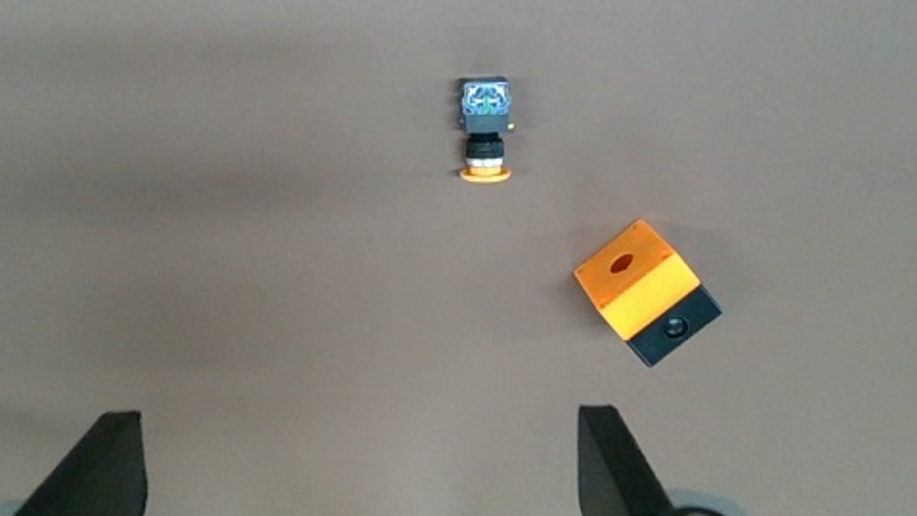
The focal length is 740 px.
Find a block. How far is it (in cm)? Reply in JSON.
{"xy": [644, 291], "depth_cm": 53.6}
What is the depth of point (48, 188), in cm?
57.0
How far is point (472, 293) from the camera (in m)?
0.611
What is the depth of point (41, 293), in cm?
59.2
